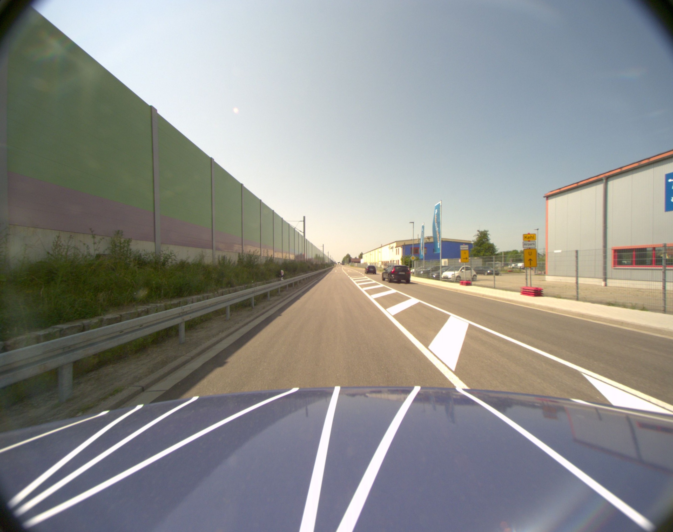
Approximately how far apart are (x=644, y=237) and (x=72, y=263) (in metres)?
25.2

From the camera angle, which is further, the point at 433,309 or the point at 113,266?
the point at 433,309

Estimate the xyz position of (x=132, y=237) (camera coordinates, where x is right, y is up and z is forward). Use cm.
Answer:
(-625, 94, 720)

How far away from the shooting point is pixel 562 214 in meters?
18.9

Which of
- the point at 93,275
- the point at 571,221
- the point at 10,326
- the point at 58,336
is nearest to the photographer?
the point at 10,326

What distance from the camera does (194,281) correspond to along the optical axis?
8261 millimetres

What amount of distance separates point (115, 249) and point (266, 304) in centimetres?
531

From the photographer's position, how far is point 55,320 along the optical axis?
4.17 meters

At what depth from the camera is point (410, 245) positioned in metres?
59.6

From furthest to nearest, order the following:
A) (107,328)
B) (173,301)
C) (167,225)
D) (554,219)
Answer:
(554,219) > (167,225) > (173,301) > (107,328)

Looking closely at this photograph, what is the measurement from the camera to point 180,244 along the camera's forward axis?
368 inches

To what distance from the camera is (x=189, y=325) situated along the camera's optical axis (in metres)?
4.84

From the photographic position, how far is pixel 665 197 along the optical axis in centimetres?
1298

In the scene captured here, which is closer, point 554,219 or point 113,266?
point 113,266

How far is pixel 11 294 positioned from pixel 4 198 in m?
1.94

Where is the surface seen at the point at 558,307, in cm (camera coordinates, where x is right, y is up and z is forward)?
(844, -148, 905)

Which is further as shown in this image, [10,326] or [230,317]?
[230,317]

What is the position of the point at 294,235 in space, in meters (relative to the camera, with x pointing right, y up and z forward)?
(-6.16, 4.79, 33.87)

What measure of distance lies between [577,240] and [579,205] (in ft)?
8.50

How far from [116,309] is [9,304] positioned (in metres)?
1.52

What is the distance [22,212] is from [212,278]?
488 cm

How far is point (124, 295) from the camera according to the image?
19.1 ft

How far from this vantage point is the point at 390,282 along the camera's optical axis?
75.1 feet
